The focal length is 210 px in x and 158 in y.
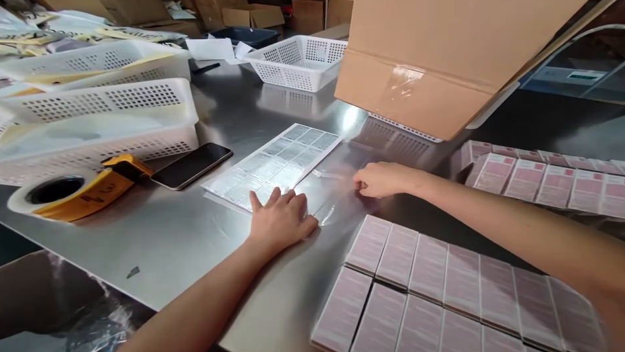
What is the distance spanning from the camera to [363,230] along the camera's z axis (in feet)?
1.059

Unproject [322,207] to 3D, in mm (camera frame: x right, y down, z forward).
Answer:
(20, 80, 405)

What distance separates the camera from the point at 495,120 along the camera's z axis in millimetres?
951

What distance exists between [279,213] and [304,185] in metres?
0.124

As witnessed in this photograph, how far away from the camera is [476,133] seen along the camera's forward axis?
3.124 feet

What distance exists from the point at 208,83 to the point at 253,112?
0.348 m

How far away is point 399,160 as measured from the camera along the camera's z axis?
1.961 ft

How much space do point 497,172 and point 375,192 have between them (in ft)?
0.873

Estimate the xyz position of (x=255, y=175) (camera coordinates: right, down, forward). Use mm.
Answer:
(-122, -3, 457)

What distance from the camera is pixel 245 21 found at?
271.7 centimetres

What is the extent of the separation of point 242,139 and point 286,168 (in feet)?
1.519

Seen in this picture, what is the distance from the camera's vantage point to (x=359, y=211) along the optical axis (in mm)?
406

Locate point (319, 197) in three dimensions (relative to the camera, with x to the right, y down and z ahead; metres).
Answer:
(0.015, 0.056, 0.421)

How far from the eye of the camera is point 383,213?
501 millimetres

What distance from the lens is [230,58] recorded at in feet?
3.006

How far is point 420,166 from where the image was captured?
0.578 m
